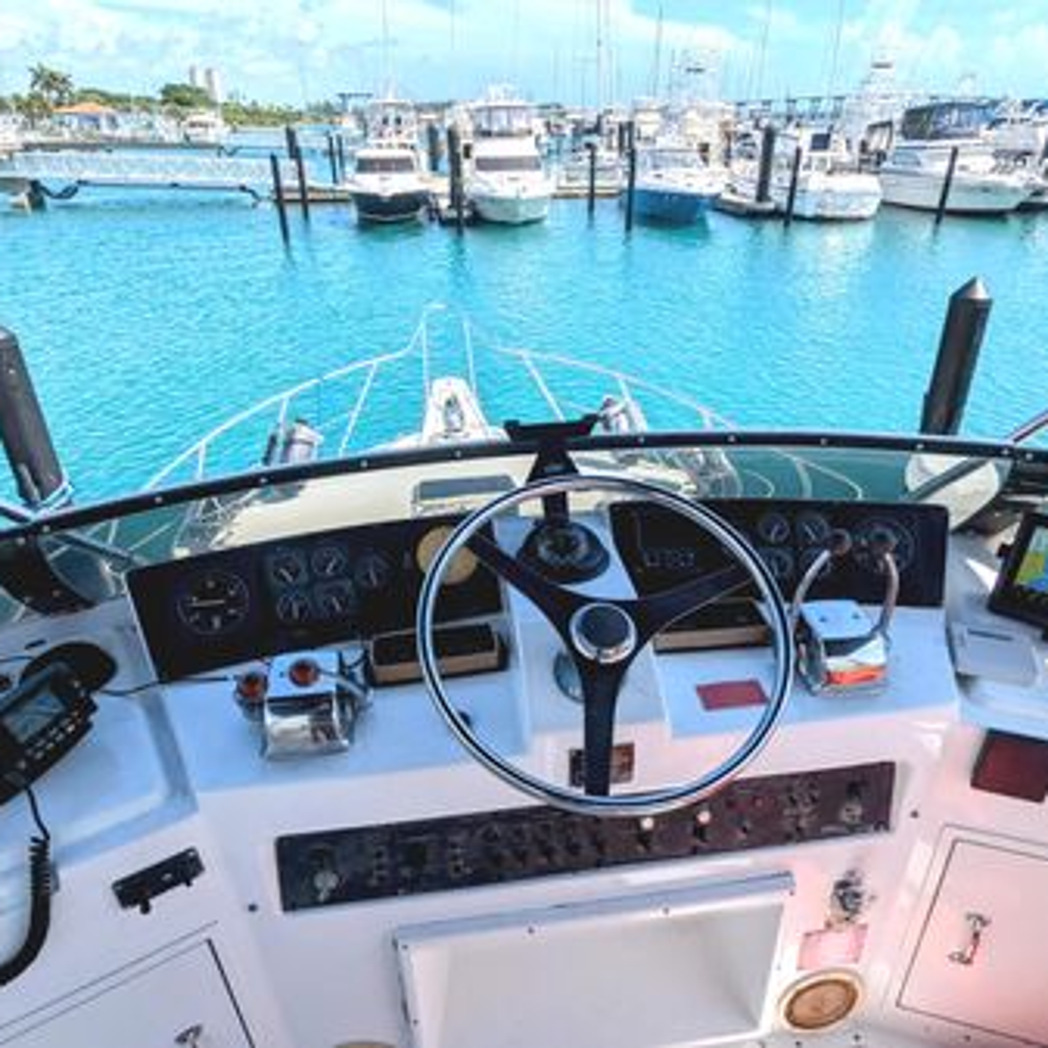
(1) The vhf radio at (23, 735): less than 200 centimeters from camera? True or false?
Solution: true
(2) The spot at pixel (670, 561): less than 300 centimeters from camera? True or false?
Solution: true
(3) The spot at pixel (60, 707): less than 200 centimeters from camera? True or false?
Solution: true
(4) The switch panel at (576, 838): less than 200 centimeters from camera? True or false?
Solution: true
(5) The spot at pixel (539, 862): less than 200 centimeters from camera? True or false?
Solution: true
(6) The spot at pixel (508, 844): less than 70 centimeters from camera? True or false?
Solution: false
